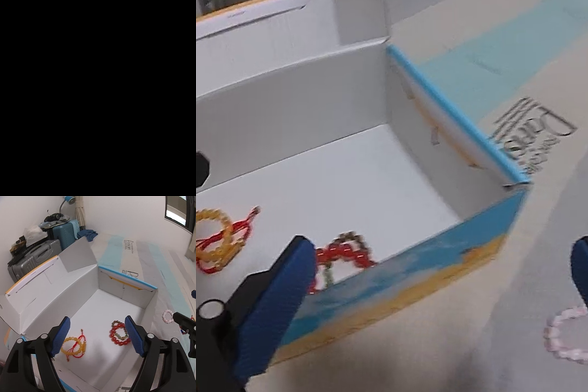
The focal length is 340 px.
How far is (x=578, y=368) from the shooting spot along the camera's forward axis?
0.248m

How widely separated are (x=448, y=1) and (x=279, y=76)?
0.556 m

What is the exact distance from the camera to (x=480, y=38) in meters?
0.587

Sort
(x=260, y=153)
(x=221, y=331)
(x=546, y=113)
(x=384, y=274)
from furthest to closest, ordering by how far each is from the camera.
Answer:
(x=546, y=113) → (x=260, y=153) → (x=384, y=274) → (x=221, y=331)

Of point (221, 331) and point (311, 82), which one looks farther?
point (311, 82)

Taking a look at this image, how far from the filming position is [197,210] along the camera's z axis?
35.4 cm

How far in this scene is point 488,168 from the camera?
0.846ft

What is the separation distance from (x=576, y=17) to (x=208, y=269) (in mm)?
893

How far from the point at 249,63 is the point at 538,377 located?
0.576m

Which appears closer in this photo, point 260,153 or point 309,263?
point 309,263

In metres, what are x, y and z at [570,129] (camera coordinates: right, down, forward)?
(0.265, -0.095, 0.440)

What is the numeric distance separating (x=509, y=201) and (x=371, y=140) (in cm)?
23.2

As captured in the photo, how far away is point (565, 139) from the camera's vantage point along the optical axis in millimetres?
428

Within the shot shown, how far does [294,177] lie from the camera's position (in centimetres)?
38.2

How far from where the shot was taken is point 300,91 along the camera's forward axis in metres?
0.343

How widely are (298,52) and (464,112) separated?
296 mm

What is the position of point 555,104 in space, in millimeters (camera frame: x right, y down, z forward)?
(260, -144, 477)

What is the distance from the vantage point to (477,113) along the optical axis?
45.9 centimetres

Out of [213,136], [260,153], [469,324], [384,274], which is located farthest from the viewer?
[260,153]

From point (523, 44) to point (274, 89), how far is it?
0.502m

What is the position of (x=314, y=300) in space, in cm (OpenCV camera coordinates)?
(-4.8, 6.3, 19.2)

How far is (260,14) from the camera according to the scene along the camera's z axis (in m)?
0.462

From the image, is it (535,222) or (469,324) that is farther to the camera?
(535,222)
